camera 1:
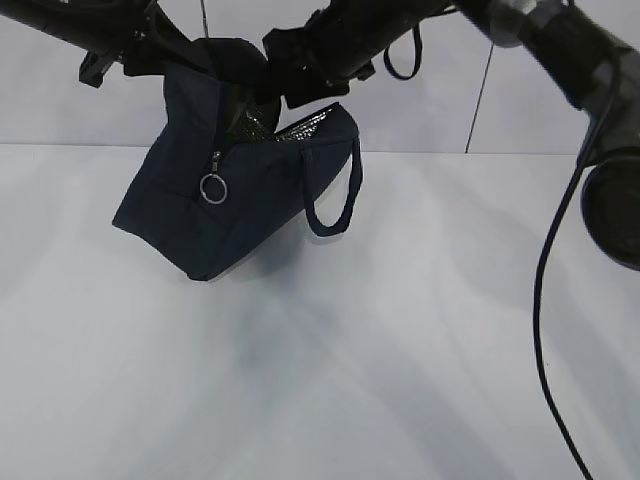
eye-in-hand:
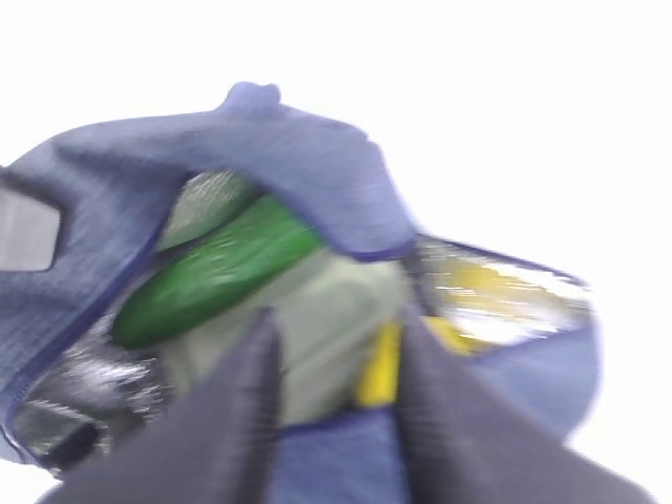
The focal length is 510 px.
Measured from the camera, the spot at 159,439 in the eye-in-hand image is 6.9 centimeters away.
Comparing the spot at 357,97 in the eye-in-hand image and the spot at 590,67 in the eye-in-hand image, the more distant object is the spot at 357,97 in the eye-in-hand image.
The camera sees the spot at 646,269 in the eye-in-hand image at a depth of 28.0 centimeters.
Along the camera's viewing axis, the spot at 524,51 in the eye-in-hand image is 34.2 centimeters out.
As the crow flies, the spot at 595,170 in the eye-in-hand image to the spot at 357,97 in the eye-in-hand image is 16.9 centimeters.
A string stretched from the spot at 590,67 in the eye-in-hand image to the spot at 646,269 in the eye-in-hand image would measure 13.1 centimeters.
